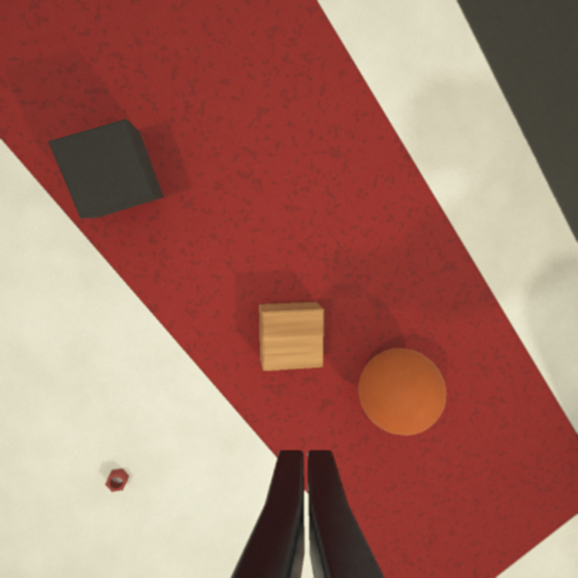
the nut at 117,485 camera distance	0.293 m
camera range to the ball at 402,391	0.259 m
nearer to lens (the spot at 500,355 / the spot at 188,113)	the spot at 188,113
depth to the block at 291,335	0.272 m
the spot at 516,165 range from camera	0.300 m
